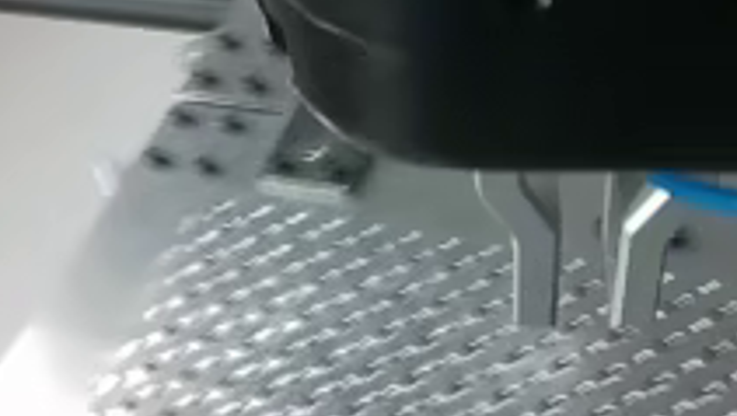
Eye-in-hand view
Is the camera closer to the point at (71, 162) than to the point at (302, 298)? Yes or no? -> No
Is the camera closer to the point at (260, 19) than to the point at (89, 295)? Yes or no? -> No
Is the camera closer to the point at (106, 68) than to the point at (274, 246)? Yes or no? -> No
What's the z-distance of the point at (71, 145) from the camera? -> Around 178 centimeters
